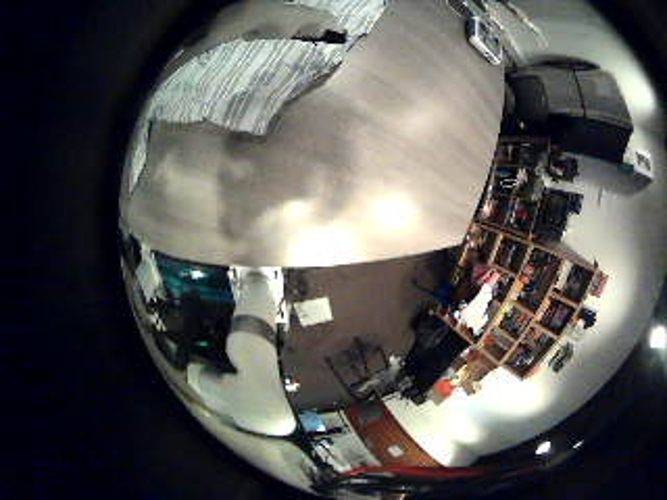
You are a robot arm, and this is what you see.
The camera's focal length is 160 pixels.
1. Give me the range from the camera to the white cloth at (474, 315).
Approx. 1.053 m.
